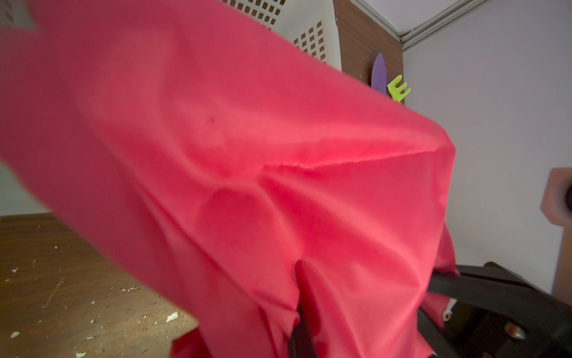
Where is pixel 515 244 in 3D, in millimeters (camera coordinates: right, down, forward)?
(536, 114, 465)

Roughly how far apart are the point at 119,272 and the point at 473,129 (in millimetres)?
783

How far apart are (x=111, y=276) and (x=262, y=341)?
9.32 inches

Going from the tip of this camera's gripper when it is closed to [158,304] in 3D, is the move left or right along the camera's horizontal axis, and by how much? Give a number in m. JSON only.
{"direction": "left", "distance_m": 0.156}

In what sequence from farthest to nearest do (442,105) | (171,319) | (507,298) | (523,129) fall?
1. (442,105)
2. (523,129)
3. (171,319)
4. (507,298)

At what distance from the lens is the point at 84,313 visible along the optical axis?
0.206 m

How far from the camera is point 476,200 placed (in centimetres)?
51.9

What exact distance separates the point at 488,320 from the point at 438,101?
66.2 cm

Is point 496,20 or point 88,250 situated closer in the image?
point 88,250

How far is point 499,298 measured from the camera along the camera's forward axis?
0.338 feet

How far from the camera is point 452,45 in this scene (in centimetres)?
56.7

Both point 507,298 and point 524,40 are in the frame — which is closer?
point 507,298

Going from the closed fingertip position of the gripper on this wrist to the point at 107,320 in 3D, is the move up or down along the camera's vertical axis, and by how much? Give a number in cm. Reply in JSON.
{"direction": "down", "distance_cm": 7.9}

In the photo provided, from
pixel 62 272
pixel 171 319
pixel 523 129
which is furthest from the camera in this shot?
pixel 523 129

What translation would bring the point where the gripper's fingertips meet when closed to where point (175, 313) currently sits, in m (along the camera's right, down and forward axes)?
(-0.140, 0.094, 0.159)

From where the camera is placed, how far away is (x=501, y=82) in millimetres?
491

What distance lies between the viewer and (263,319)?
0.256ft

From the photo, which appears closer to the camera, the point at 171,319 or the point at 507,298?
the point at 507,298

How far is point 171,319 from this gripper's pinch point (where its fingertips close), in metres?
0.234

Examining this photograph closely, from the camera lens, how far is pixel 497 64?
496mm

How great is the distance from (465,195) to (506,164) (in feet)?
0.339

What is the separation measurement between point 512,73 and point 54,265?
0.879m

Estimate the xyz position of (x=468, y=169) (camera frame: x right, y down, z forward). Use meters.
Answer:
(0.487, -0.056, 0.534)

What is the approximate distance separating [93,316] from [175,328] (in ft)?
0.283

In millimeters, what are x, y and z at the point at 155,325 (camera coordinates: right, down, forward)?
(-157, 150, 241)

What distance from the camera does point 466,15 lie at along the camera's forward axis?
1.789ft

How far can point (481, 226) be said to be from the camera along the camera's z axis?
50.9 centimetres
